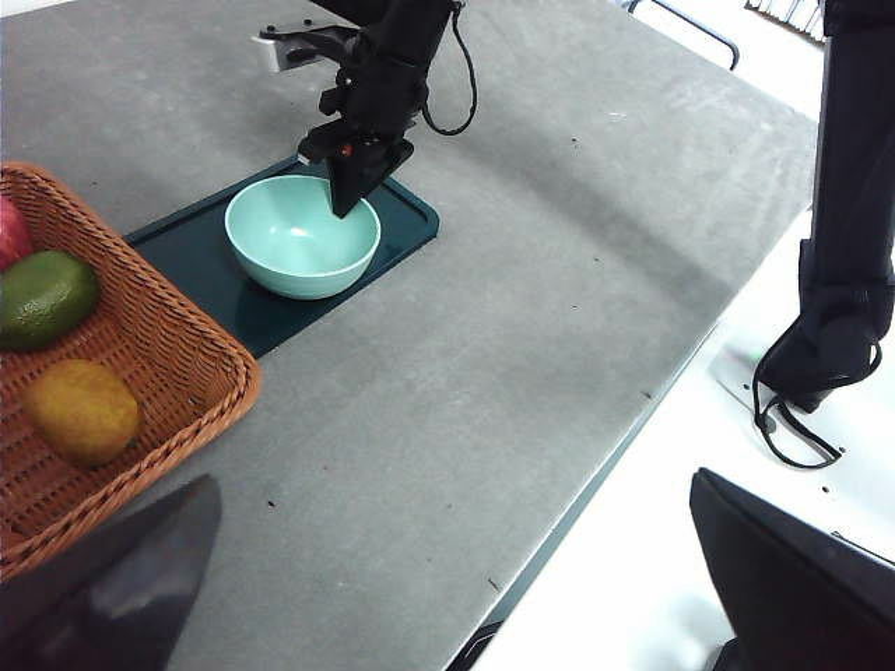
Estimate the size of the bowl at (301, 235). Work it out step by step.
True size ≈ 12.2 cm
Edges: (231, 200), (365, 269)
Size in pixels = sqrt((365 - 231)^2 + (269 - 200)^2) = 151 px
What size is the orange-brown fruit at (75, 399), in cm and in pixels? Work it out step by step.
True size ≈ 6.9 cm
Edges: (48, 368), (121, 452)
Size in pixels = sqrt((121 - 48)^2 + (452 - 368)^2) = 111 px
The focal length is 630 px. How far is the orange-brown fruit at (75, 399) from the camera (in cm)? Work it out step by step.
Depth = focal length * true size / size in pixels = 630 * 6.9 / 111 = 39.2 cm
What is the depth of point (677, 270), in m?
0.661
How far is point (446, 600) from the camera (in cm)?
41.5
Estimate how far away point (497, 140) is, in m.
0.735
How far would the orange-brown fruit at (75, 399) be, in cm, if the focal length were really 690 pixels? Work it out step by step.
Depth = focal length * true size / size in pixels = 690 * 6.9 / 111 = 42.9 cm
